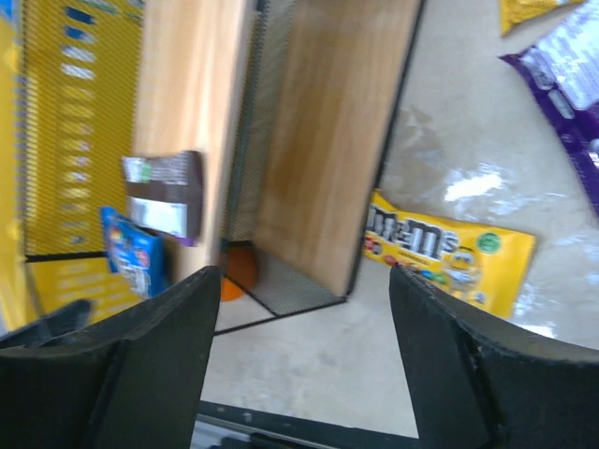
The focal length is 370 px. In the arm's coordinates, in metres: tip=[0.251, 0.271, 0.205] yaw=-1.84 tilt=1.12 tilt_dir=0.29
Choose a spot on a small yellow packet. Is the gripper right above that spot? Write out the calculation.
Small yellow packet: pixel (477, 262)
Spot straight below the gripper: (483, 253)
Gap right in the image ≈ -0.005 m
Gap up in the image ≈ -0.007 m
Image right, in the arm's axes = (cos(yaw), sin(yaw)) = (cos(-1.84), sin(-1.84)) = (-0.266, -0.964)
Image up, in the arm's axes = (-sin(yaw), cos(yaw)) = (0.964, -0.266)
Move = gap right × image right + gap up × image up = -0.005 × (-0.266, -0.964) + (-0.007) × (0.964, -0.266) = (-0.005, 0.007) m
New position = tip + move = (0.251, 0.271) + (-0.005, 0.007) = (0.246, 0.278) m
Length of the move = √((-0.005)² + 0.007²) = 0.009 m
Lined up (within 0.02 m)? 0.009 < 0.02, so yes
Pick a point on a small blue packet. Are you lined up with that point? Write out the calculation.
Small blue packet: pixel (134, 252)
Spot straight below the gripper: (483, 253)
Gap right in the image ≈ -0.173 m
Gap up in the image ≈ 0.001 m
Image right, in the arm's axes = (cos(yaw), sin(yaw)) = (cos(-1.84), sin(-1.84)) = (-0.266, -0.964)
Image up, in the arm's axes = (-sin(yaw), cos(yaw)) = (0.964, -0.266)
Move = gap right × image right + gap up × image up = -0.173 × (-0.266, -0.964) + 0.001 × (0.964, -0.266) = (0.047, 0.167) m
New position = tip + move = (0.251, 0.271) + (0.047, 0.167) = (0.298, 0.438) m
Length of the move = √(0.047² + 0.167²) = 0.173 m
Lined up (within 0.02 m)? 0.173 ≥ 0.02, so no
